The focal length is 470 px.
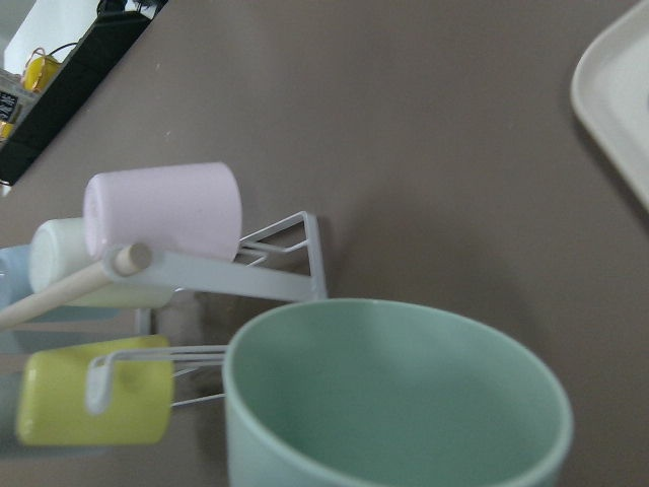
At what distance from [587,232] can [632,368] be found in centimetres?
7.7

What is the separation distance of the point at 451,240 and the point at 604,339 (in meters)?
0.106

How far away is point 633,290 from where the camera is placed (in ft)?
0.826

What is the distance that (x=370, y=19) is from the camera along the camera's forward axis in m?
0.411

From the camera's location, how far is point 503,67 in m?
0.335

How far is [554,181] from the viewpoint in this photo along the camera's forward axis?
0.291 metres

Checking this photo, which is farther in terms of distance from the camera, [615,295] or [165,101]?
[165,101]

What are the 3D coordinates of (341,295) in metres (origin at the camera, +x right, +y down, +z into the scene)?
(0.012, 0.036, 0.345)

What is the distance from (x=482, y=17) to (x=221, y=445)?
38.2 centimetres

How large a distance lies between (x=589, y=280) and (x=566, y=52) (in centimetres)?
15.7

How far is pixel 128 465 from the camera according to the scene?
1.323 feet

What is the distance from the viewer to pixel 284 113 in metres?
0.433

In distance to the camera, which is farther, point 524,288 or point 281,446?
point 524,288

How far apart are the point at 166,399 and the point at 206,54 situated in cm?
38.1

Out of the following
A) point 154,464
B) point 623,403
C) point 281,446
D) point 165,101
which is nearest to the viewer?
point 281,446

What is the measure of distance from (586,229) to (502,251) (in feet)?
0.157

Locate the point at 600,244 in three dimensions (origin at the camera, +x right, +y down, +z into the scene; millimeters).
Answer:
(156, -1, 267)

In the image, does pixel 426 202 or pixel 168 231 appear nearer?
pixel 168 231

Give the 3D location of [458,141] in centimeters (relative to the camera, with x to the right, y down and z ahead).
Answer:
(9.5, -7.4, 33.6)

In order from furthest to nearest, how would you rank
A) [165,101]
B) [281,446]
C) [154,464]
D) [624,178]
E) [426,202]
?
[165,101] > [154,464] > [426,202] > [624,178] > [281,446]

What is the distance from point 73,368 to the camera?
29.0 cm

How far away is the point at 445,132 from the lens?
1.126 ft

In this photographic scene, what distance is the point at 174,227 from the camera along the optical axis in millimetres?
266
